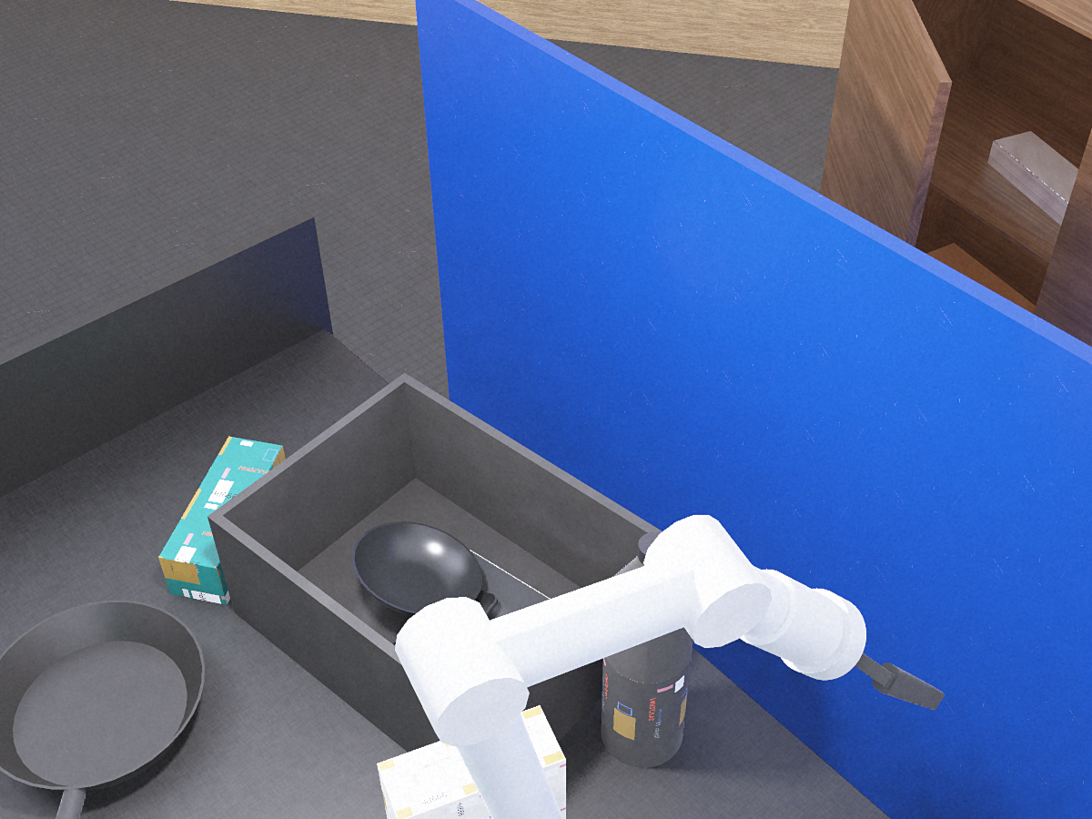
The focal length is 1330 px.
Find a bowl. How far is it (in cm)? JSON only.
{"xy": [414, 566], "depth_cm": 156.6}
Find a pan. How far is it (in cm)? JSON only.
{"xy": [96, 697], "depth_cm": 147.3}
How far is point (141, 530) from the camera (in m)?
1.65
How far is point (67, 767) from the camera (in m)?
1.41
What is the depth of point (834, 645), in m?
1.00
